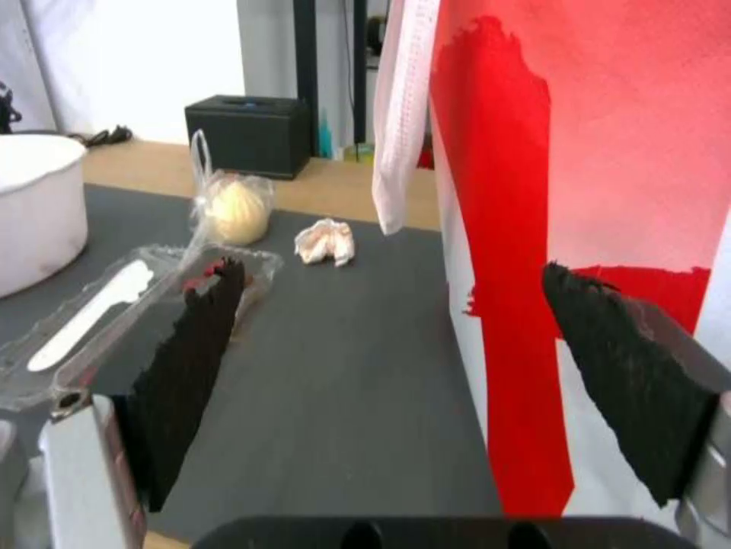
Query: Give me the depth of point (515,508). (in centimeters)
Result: Looking through the camera, point (515,508) is about 20.9 centimeters away.
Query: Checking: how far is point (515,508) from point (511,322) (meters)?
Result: Between point (515,508) and point (511,322), the distance is 0.090 meters.
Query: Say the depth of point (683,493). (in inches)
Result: The range from the camera to point (683,493) is 3.0 inches.
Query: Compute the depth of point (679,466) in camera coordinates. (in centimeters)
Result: The range from the camera to point (679,466) is 7.5 centimeters.
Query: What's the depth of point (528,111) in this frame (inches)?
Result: Point (528,111) is at a depth of 5.6 inches.
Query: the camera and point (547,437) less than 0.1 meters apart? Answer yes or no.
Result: no
